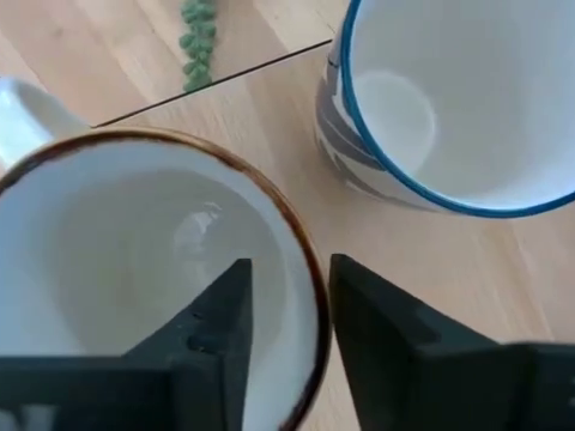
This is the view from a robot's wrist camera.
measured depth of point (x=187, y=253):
157 millimetres
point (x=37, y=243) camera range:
105 millimetres
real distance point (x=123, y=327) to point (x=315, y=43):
204 millimetres
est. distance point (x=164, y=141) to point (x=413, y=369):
72 millimetres
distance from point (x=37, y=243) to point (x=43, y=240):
2 millimetres
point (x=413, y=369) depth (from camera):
64 millimetres
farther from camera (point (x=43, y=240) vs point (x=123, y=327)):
point (x=123, y=327)
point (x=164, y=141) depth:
93 millimetres
